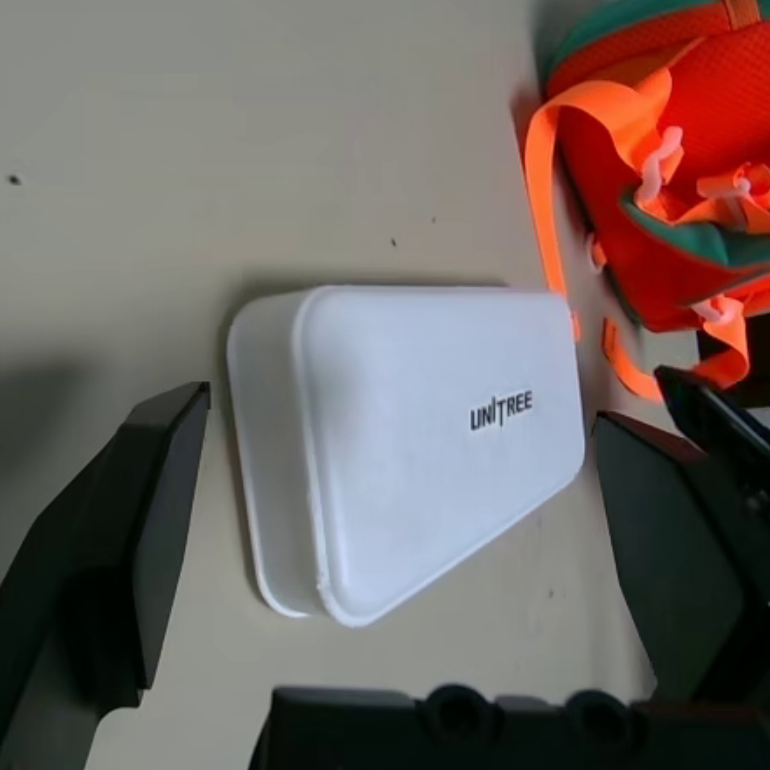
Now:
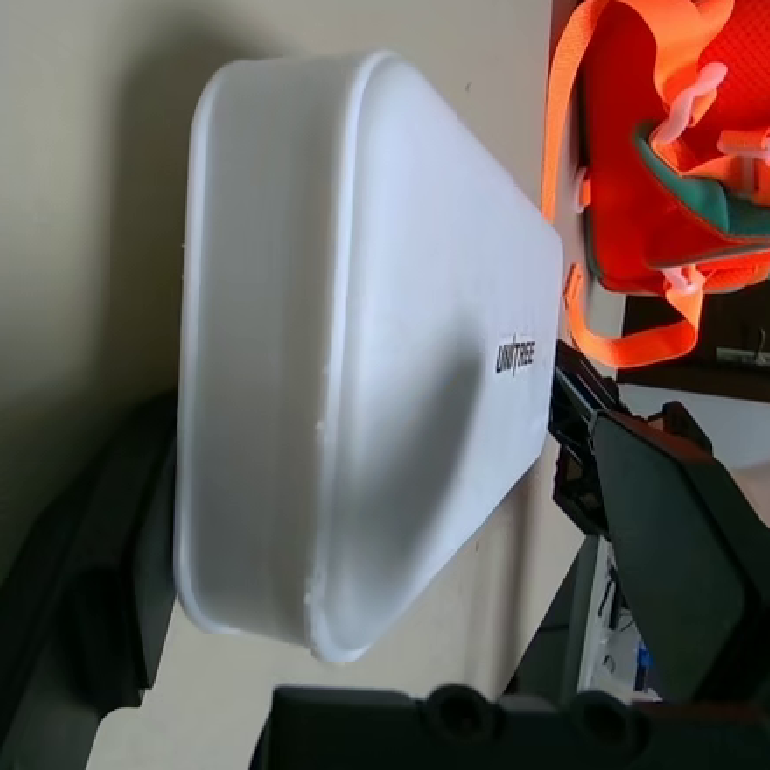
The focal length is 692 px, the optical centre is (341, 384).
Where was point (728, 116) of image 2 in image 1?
[703, 164]
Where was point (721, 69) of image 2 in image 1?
[677, 131]
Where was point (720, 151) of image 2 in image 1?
[702, 196]
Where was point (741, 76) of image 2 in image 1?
[702, 130]
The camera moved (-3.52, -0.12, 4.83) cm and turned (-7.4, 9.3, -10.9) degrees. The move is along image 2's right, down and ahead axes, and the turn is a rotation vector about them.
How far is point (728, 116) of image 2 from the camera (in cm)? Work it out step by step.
In image 1: (703, 164)
Lens distortion: small
Corrected for the turn = (703, 164) rotated by (7.4, -9.3, 10.9) degrees = (624, 143)
Shift in x = 624 − 728 = -104 px
Pixels from centre = 624 − 341 = 283 px
Depth = (focal length × move right − pixels from centre × move ahead) / shift = (692 × (-3.52) − 283 × 4.83) / (-104) = (-2435.84 − 1366.89) / (-104) = -3802.73 / (-104) = 36.6 cm
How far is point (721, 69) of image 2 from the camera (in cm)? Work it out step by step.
In image 1: (677, 131)
Lens distortion: small
Corrected for the turn = (677, 131) rotated by (7.4, -9.3, 10.9) degrees = (609, 104)
Shift in x = 609 − 721 = -112 px
Pixels from centre = 609 − 341 = 268 px
Depth = (focal length × move right − pixels from centre × move ahead) / shift = (692 × (-3.52) − 268 × 4.83) / (-112) = (-2435.84 − 1294.44) / (-112) = -3730.28 / (-112) = 33.3 cm
